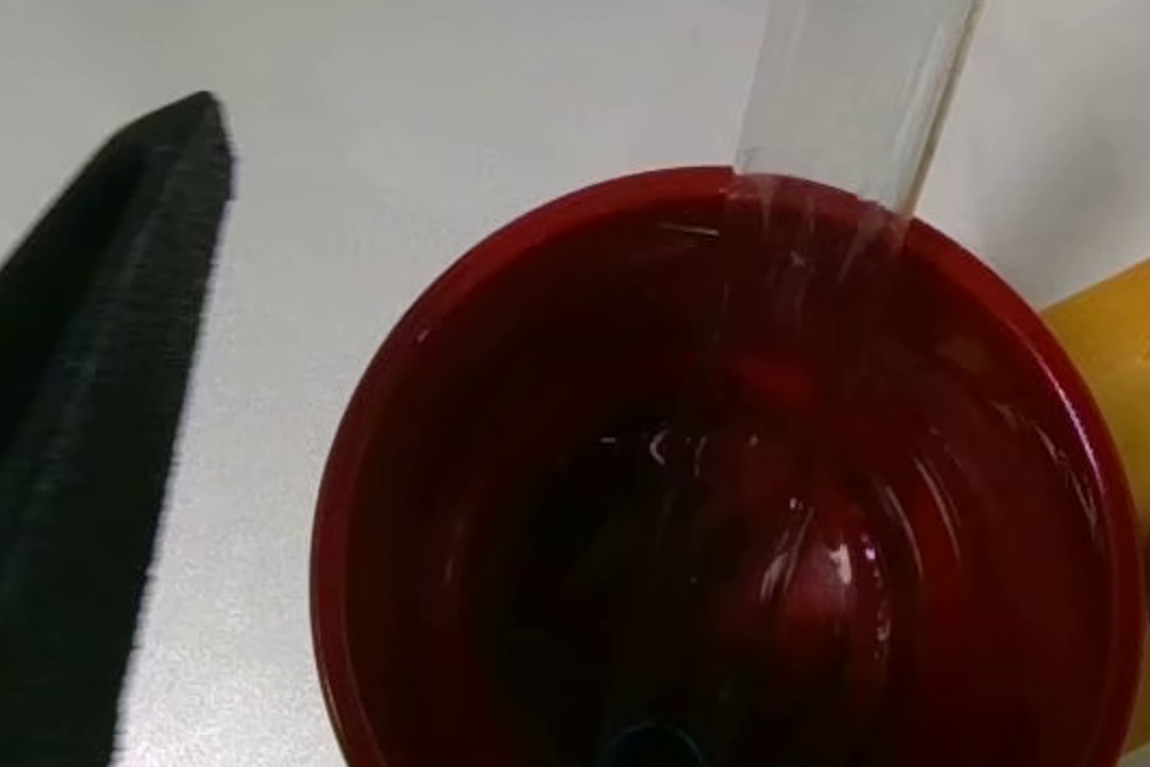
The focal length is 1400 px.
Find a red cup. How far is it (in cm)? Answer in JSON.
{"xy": [726, 581], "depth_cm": 21.1}
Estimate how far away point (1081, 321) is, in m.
0.227
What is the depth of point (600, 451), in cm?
22.3
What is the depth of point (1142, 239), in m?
0.244
